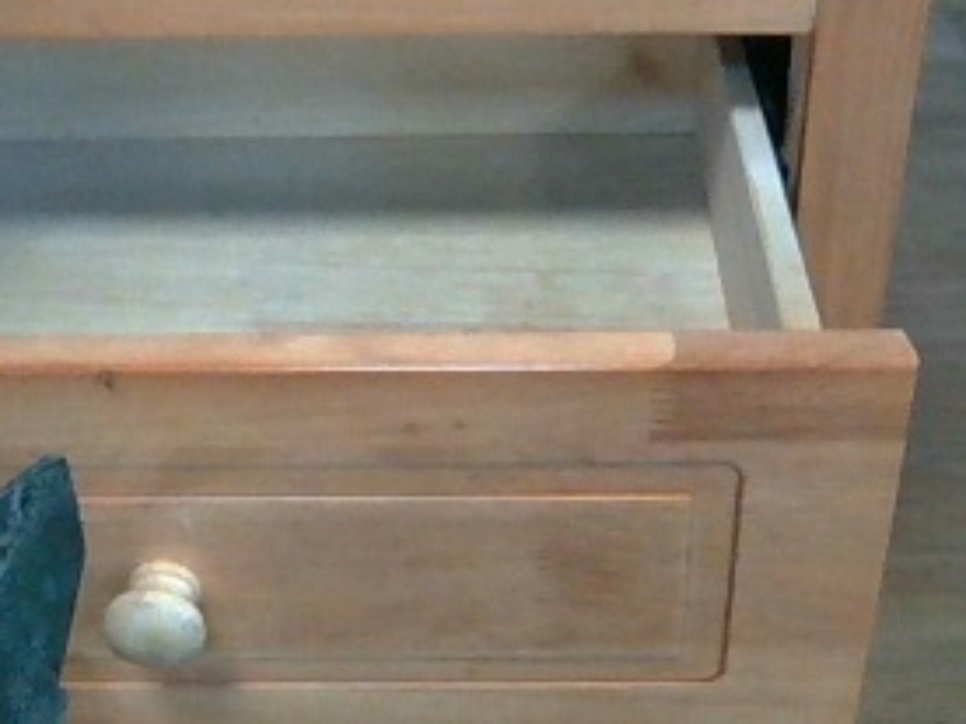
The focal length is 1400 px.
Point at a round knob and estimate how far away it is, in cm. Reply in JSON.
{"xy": [155, 627], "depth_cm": 33.6}
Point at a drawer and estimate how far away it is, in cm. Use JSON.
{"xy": [407, 341], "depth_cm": 32.4}
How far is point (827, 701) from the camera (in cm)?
37.8
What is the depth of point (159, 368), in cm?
31.6
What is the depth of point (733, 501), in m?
0.340
